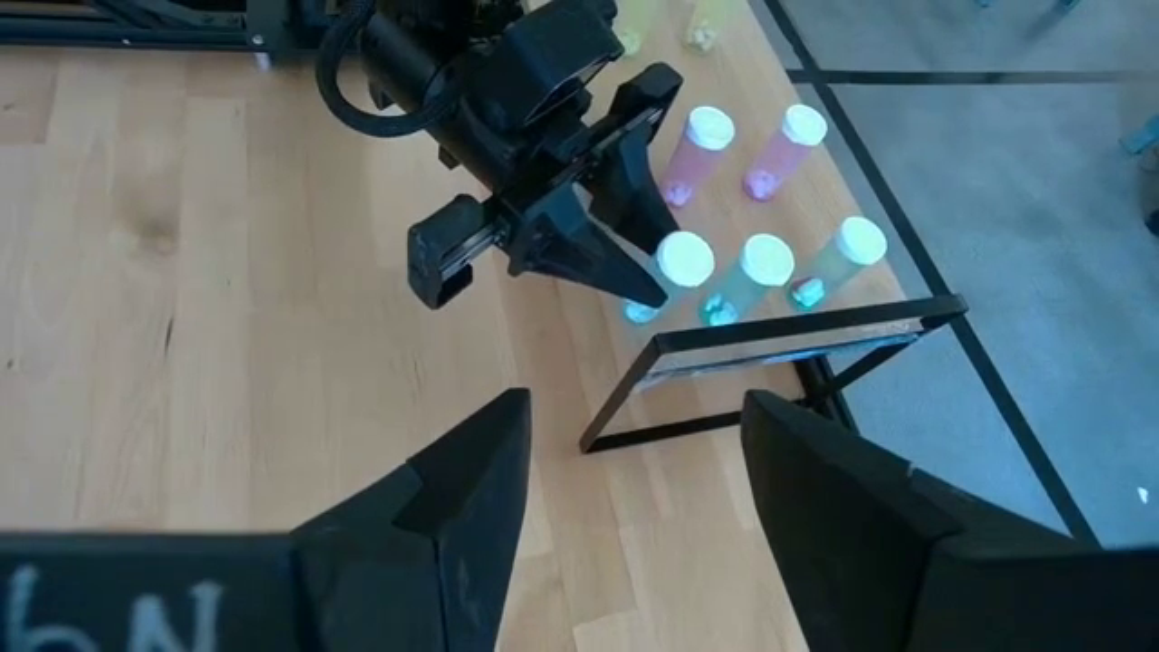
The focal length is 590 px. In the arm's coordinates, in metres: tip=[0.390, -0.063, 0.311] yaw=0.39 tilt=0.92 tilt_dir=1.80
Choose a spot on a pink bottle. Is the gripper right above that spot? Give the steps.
Pink bottle: at (799, 136)
Where the gripper would land: (495, 602)
Error right in the image ~ 0.146 m
Error up in the image ~ 0.231 m
Image right, in the arm's axes = (cos(yaw), sin(yaw)) = (cos(0.39), sin(0.39)) = (0.925, 0.380)
Image up, in the arm's axes = (-sin(yaw), cos(yaw)) = (-0.380, 0.925)
Move = error right * image right + error up * image up = 0.146 * (0.925, 0.380) + 0.231 * (-0.380, 0.925) = (0.047, 0.269) m
Target = tip + move = (0.390, -0.063) + (0.047, 0.269) = (0.437, 0.206) m
Length of the move = sqrt(0.047**2 + 0.269**2) = 0.273 m
Lined up (within 0.02 m)? 0.273 >= 0.02, so no
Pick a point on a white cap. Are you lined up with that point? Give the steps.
White cap: at (685, 261)
Where the gripper would land: (495, 602)
Error right in the image ~ 0.064 m
Error up in the image ~ 0.127 m
Image right, in the arm's axes = (cos(yaw), sin(yaw)) = (cos(0.39), sin(0.39)) = (0.925, 0.380)
Image up, in the arm's axes = (-sin(yaw), cos(yaw)) = (-0.380, 0.925)
Move = error right * image right + error up * image up = 0.064 * (0.925, 0.380) + 0.127 * (-0.380, 0.925) = (0.011, 0.142) m
Target = tip + move = (0.390, -0.063) + (0.011, 0.142) = (0.401, 0.079) m
Length of the move = sqrt(0.011**2 + 0.142**2) = 0.142 m
Lined up (within 0.02 m)? 0.142 >= 0.02, so no
